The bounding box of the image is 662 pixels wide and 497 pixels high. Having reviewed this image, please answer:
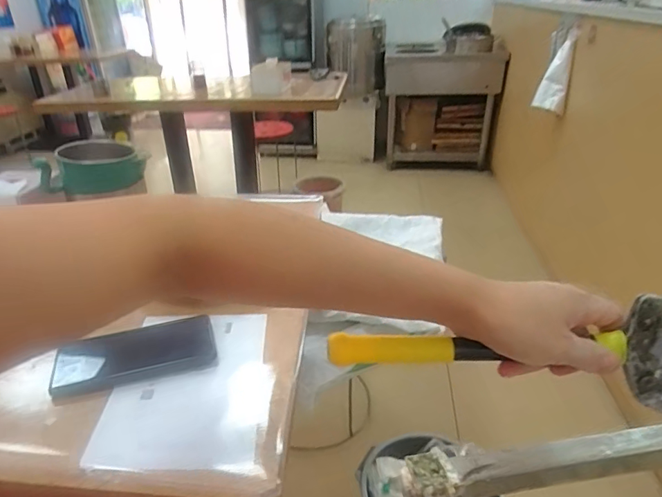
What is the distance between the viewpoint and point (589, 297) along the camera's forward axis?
14.25 inches

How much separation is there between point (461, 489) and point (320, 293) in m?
0.189

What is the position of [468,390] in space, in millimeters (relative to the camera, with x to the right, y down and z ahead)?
(377, 391, 1350)

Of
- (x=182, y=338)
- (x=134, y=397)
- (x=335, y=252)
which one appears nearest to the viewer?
(x=335, y=252)

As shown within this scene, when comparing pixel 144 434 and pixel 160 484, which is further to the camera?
pixel 144 434

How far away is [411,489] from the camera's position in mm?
370

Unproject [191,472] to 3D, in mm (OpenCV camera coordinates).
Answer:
(-114, 182, 378)

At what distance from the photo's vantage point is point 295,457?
1.195m

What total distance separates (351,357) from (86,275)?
0.683 ft

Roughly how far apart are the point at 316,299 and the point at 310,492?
0.933 m

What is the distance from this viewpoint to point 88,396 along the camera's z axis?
44.5cm

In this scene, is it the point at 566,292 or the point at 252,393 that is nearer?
the point at 566,292

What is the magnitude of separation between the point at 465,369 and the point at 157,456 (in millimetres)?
1105

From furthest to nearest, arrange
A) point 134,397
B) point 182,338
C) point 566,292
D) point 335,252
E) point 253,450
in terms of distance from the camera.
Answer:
point 182,338, point 134,397, point 253,450, point 566,292, point 335,252

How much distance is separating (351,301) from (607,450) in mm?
238

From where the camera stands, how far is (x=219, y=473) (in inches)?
14.94

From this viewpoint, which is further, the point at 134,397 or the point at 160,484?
the point at 134,397

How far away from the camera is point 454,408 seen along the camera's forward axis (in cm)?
133.3

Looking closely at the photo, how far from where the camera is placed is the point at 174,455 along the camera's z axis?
393mm

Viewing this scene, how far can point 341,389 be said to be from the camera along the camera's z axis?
1396mm

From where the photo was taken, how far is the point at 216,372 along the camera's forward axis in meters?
0.482

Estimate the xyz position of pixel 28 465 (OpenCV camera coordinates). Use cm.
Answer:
(-25.0, 17.9, 37.1)

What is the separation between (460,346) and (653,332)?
0.461 ft
